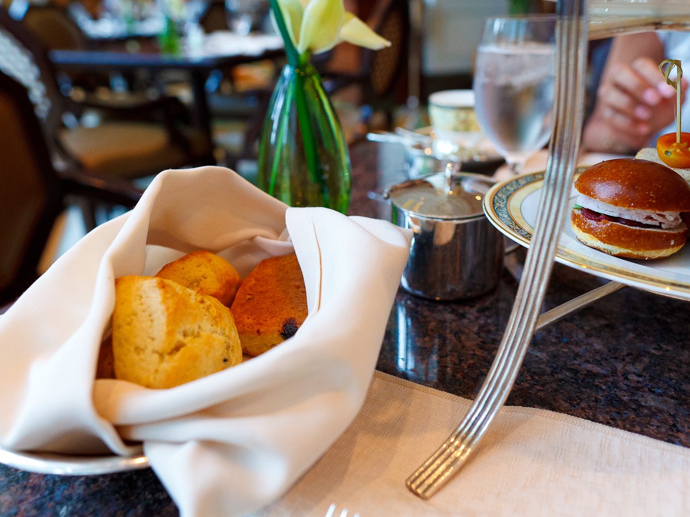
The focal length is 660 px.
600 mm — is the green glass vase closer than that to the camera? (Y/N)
Y
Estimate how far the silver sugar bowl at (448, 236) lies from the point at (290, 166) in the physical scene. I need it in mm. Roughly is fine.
Approx. 133 mm
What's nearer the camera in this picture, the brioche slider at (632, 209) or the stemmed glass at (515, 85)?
The brioche slider
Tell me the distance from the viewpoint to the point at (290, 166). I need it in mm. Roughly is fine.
Approx. 483 mm
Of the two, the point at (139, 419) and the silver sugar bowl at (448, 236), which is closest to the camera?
The point at (139, 419)
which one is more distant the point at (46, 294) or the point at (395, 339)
The point at (395, 339)
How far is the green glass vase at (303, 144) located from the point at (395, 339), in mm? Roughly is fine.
Approx. 160 mm
